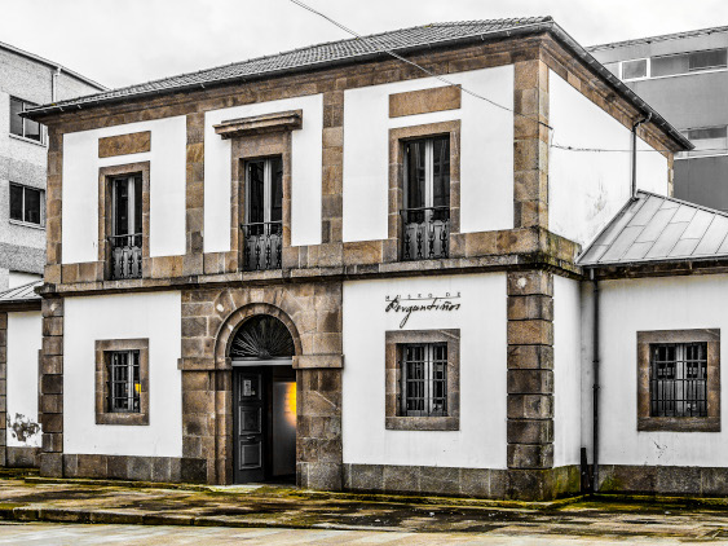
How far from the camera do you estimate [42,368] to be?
2641 centimetres

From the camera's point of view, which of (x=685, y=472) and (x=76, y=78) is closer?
(x=685, y=472)

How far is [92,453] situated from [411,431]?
7.71 meters

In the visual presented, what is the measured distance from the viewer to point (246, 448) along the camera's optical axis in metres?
23.4

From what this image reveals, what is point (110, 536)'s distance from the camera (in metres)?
16.0

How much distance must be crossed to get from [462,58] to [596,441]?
7.45 m

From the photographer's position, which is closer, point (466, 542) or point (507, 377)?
point (466, 542)

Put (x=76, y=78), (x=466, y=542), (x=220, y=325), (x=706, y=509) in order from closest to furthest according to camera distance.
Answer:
(x=466, y=542) → (x=706, y=509) → (x=220, y=325) → (x=76, y=78)

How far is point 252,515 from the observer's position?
708 inches

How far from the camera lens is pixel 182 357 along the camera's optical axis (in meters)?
23.3

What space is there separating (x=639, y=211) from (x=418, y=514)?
8.77 meters

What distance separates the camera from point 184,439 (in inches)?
911

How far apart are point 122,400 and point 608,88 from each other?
39.6ft

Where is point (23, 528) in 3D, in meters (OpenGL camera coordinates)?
(-5.20, -3.91, -17.54)

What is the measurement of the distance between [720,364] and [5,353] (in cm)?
1732

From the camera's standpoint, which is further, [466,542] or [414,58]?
[414,58]

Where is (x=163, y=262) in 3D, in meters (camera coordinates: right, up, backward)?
(-4.17, 0.23, -23.79)

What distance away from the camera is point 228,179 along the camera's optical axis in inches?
908

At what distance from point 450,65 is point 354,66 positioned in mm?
1992

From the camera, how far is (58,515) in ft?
61.6

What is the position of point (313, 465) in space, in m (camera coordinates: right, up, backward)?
(-0.96, -3.66, -21.73)

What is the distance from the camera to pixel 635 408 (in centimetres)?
2059

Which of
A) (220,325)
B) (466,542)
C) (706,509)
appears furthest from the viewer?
(220,325)
